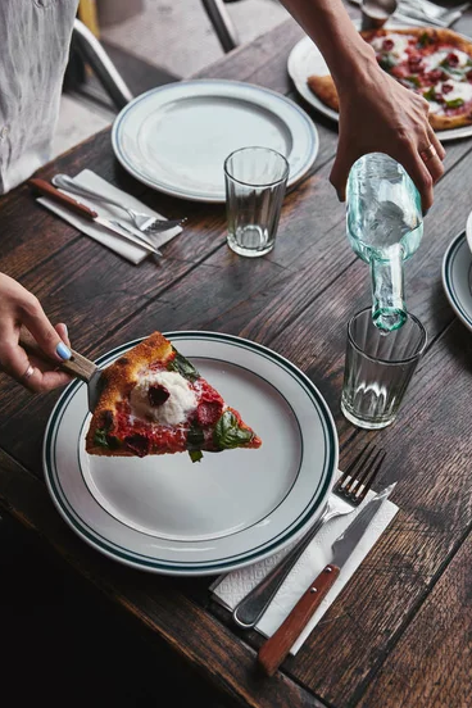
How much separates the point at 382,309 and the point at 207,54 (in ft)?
9.94

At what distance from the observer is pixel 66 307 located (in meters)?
1.26

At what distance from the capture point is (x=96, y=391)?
1.03m

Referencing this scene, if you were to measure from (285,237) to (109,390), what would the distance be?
54 cm

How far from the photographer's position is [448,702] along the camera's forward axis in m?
0.85

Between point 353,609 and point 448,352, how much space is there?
0.49m

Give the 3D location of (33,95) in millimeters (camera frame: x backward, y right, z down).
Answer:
(-1528, -409, -523)

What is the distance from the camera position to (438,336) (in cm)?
125

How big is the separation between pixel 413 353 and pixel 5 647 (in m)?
0.80

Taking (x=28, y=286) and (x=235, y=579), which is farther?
(x=28, y=286)

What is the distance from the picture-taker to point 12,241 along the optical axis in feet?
4.41

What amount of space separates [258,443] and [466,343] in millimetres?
442

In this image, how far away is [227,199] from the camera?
132 cm

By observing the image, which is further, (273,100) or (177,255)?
(273,100)

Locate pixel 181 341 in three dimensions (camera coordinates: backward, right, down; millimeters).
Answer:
(-1169, -85, -19)

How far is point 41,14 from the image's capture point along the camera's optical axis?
140 cm

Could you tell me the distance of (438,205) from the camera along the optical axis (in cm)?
147

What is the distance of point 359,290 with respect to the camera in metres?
1.32

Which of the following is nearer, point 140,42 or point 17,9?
point 17,9

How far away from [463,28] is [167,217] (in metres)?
1.07

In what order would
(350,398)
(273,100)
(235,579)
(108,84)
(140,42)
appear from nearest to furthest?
(235,579), (350,398), (273,100), (108,84), (140,42)

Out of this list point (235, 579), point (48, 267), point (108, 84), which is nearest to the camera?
point (235, 579)

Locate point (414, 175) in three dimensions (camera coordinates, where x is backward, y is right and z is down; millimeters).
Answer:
(-1296, 306, -306)
